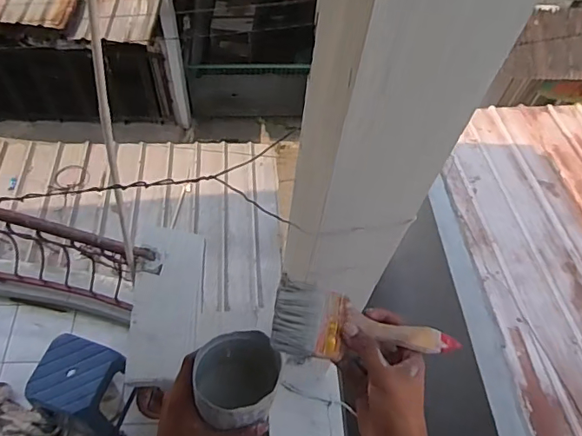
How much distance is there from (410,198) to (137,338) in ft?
4.224

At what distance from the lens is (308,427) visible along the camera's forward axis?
4.750 ft

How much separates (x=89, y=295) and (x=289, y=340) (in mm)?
2311

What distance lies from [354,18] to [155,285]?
1408mm

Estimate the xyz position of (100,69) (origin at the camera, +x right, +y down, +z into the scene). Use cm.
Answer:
(-48.8, -38.1, 124.8)

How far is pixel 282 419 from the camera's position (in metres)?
1.452

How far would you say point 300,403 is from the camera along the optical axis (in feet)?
4.796

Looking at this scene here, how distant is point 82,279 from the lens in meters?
2.567

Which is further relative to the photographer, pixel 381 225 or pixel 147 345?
pixel 147 345

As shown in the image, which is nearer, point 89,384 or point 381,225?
point 381,225

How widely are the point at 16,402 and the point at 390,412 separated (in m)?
2.331

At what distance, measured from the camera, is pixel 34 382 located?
6.435 ft

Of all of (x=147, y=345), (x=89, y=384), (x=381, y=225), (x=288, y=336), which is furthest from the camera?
(x=89, y=384)

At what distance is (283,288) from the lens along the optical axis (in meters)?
0.498

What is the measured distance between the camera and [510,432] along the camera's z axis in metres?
2.436

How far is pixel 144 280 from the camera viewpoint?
1.680 meters

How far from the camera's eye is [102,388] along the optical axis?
6.320 feet

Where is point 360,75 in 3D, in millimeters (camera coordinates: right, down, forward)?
(63, -129, 439)

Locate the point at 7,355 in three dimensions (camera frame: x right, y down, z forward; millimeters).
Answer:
(-1394, 677, 2396)

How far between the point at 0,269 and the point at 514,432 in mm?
2737

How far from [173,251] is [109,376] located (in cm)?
64.9

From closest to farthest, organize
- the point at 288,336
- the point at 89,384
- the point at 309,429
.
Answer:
the point at 288,336
the point at 309,429
the point at 89,384

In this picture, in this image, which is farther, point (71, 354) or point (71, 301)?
point (71, 301)
